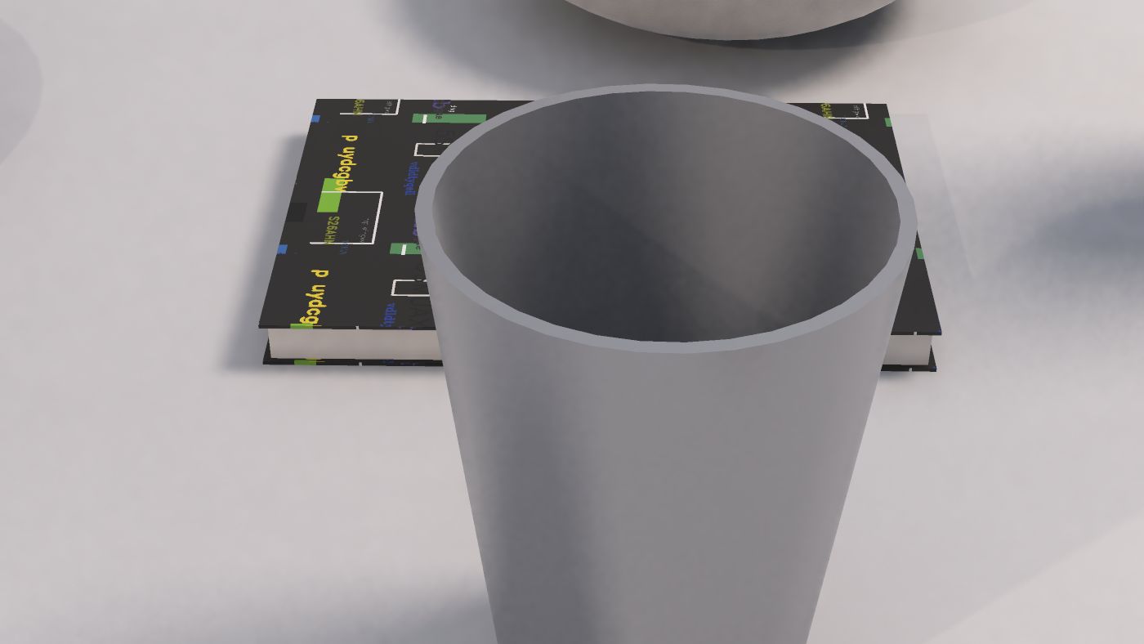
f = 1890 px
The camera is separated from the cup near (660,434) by 12 inches.
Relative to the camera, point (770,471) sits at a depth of 13 inches.
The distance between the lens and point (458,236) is 14 inches.
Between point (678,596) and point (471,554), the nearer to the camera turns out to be point (678,596).
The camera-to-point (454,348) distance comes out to 13 inches.
